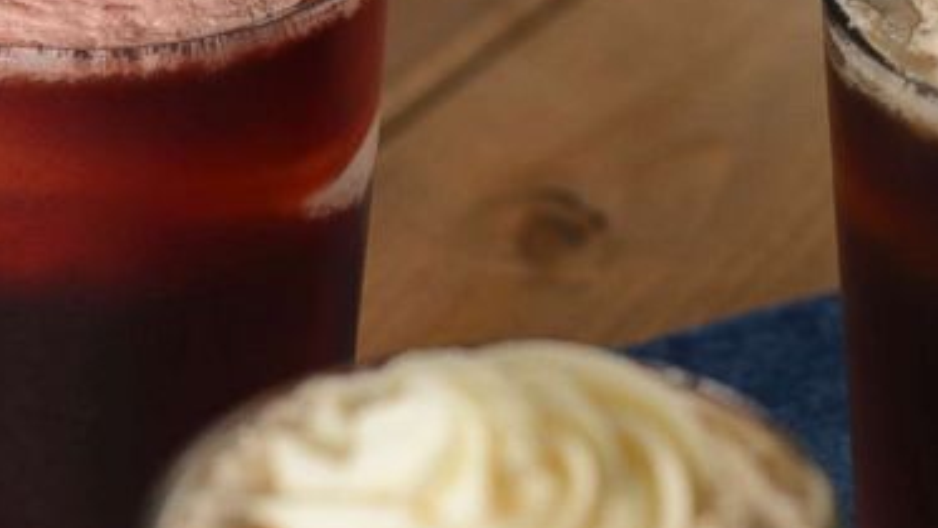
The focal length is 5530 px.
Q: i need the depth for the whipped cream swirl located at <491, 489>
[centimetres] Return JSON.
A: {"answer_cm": 69.9}
